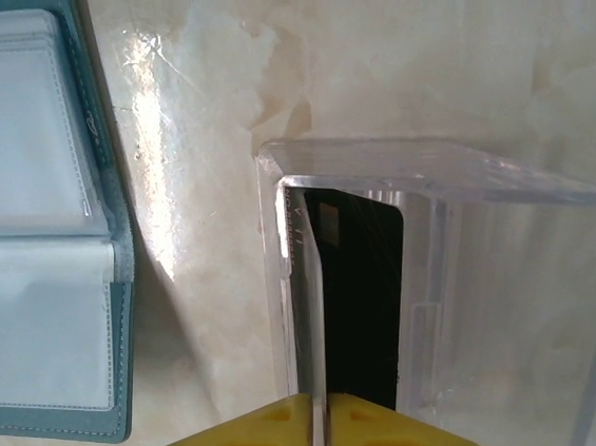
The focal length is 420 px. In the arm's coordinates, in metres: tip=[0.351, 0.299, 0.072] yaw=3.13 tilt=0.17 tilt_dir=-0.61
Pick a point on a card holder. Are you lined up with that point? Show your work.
Card holder: at (57, 241)
Going straight down, the gripper lands at: (329, 371)
Error right in the picture ≈ -0.104 m
Error up in the picture ≈ 0.019 m
Picture right, in the arm's axes = (cos(yaw), sin(yaw)) = (cos(3.13), sin(3.13)) = (-1.000, 0.012)
Picture up, in the arm's axes = (-sin(yaw), cos(yaw)) = (-0.012, -1.000)
Move = error right × picture right + error up × picture up = -0.104 × (-1.000, 0.012) + 0.019 × (-0.012, -1.000) = (0.104, -0.020) m
Goal = tip + move = (0.351, 0.299) + (0.104, -0.020) = (0.455, 0.279) m
Length of the move = √(0.104² + (-0.020)²) = 0.106 m
Lined up (within 0.02 m)? 0.106 ≥ 0.02, so no
